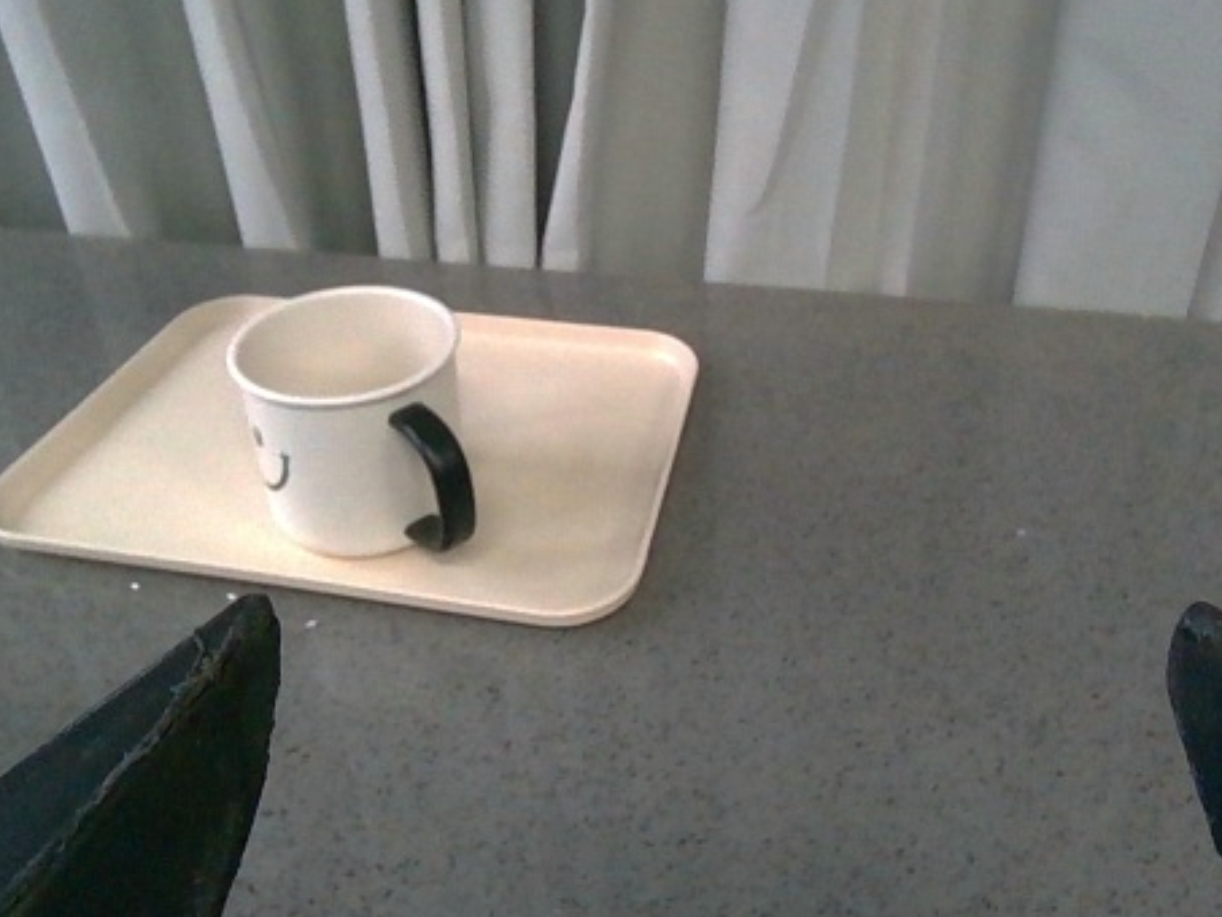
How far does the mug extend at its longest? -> About 12.2 centimetres, I think.
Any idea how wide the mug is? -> I'd put it at 8.3 centimetres.
